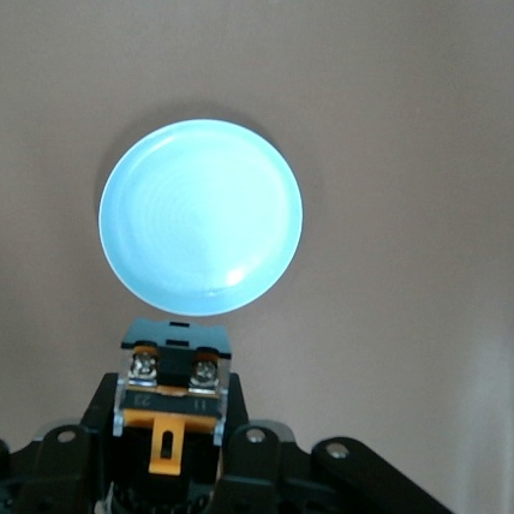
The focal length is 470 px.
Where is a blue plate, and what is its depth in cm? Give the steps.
Location: (201, 215)
Edges: (99, 217), (302, 217)
Apparent size = 302 - 99 = 203 px
Physical size ~ 18.5 cm
Depth = focal length * physical size / apparent size = 470 * 18.5 / 203 = 42.8 cm
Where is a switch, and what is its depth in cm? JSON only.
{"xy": [168, 408], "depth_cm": 11.3}
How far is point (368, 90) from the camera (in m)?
0.417
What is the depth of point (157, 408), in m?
0.113
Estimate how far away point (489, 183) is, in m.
0.456
